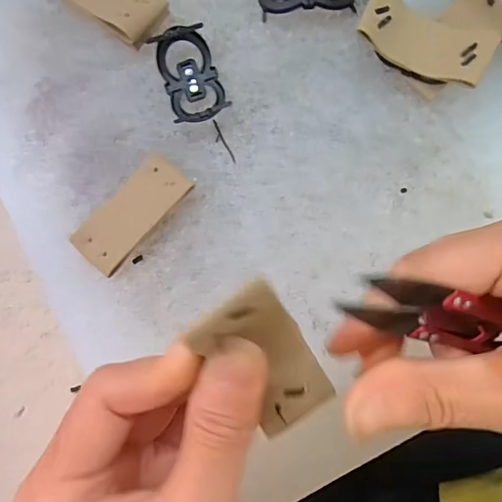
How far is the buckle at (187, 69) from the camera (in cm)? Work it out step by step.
Edges: (172, 26), (206, 120)
Real size ≈ 4.9 cm
Size in pixels = √((206 - 172)² + (120 - 26)²) = 100 px
Focal length ≈ 450 px
Distance from the camera = focal length · real size / size in pixels = 450 · 4.9 / 100 = 22.1 cm
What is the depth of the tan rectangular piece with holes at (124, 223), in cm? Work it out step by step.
Edges: (174, 166), (87, 260)
Real size ≈ 6.1 cm
Size in pixels = √((174 - 87)² + (260 - 166)²) = 128 px
Distance from the camera = focal length · real size / size in pixels = 450 · 6.1 / 128 = 21.4 cm
